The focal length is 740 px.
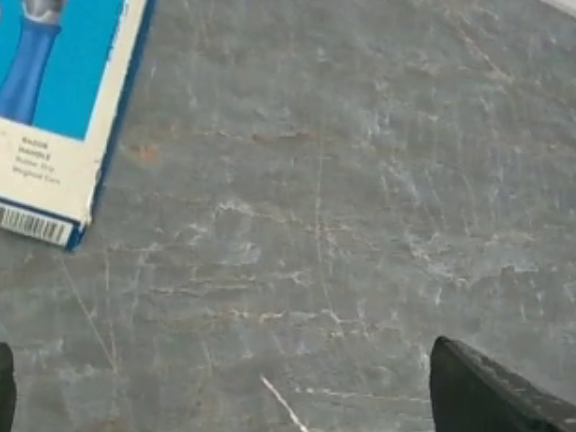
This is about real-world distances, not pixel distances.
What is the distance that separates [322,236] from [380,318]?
5.7cm

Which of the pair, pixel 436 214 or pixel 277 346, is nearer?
pixel 277 346

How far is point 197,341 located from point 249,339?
0.029 metres

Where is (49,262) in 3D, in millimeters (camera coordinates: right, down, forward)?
(-115, 23, 345)

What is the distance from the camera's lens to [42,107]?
345mm

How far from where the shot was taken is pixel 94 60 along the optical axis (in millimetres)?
370

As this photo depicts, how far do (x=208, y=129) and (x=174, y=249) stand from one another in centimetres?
8.0

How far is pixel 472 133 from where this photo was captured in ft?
1.686

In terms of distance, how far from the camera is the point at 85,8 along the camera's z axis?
15.01 inches

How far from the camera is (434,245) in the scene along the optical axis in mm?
456

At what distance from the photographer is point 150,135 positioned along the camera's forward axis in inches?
15.79

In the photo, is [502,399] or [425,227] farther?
[425,227]

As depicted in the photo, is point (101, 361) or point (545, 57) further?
point (545, 57)

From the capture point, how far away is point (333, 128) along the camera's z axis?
1.514 feet

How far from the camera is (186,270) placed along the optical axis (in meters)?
0.376

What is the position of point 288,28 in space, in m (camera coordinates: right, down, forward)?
(-0.001, -0.119, 0.481)

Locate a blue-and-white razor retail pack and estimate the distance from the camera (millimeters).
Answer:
(4, 42), 352 millimeters
